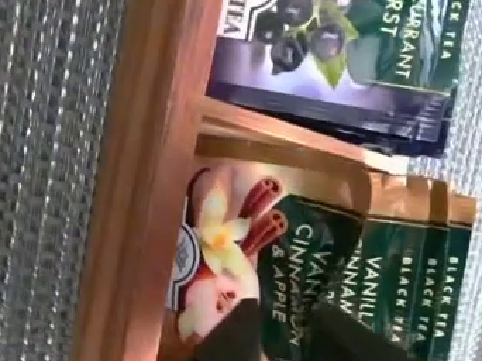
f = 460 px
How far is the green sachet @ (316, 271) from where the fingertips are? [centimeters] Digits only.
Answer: 2.1
